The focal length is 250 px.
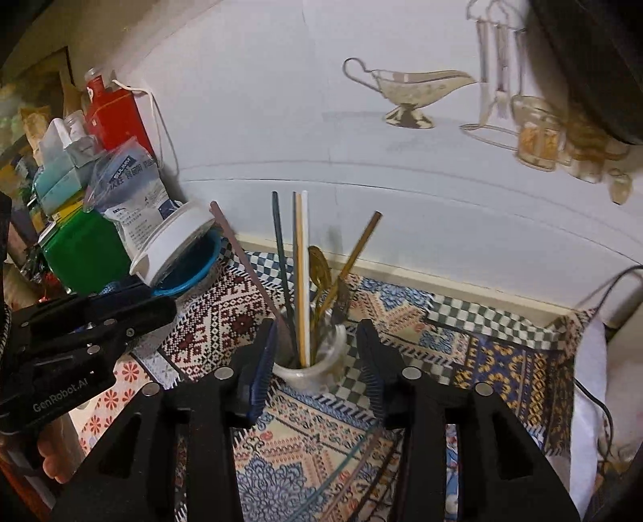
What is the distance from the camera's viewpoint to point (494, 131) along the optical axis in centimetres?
16.9

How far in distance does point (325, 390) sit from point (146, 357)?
32.8 centimetres

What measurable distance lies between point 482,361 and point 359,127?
0.338m

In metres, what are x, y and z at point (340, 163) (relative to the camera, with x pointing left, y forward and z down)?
(-0.032, 0.287, -0.125)

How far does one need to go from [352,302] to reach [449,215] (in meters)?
0.195

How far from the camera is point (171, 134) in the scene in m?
0.370

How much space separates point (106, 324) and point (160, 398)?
132 millimetres

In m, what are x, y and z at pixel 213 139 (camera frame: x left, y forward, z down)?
(0.163, 0.341, -0.204)

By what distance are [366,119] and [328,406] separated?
338 millimetres

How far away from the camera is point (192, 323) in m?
0.399

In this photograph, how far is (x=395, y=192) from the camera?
0.280 meters

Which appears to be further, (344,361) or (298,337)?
(344,361)

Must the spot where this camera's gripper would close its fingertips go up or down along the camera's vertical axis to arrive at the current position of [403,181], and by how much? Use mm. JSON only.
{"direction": "up", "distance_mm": 134}

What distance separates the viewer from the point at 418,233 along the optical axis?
0.995 ft

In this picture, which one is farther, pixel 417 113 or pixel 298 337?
pixel 298 337

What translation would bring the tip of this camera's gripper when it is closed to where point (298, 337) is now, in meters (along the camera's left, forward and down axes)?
(0.019, 0.146, 0.046)

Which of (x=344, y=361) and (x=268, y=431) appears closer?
(x=268, y=431)

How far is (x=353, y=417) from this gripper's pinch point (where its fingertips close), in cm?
20.0

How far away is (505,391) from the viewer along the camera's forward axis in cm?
22.4

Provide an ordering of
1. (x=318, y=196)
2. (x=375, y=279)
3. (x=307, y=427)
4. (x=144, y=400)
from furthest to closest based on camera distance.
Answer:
(x=375, y=279) > (x=318, y=196) > (x=307, y=427) > (x=144, y=400)

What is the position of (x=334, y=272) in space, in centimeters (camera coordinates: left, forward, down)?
(-3.2, 40.3, 1.2)

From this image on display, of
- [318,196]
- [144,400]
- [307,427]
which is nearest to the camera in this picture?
[144,400]

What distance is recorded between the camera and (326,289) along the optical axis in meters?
0.252

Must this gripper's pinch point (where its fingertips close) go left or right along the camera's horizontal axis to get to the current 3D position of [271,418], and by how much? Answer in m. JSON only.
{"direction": "left", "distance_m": 0.056}

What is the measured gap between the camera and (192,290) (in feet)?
1.387

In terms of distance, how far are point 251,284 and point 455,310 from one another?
0.348m

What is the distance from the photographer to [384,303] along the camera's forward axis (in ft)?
1.164
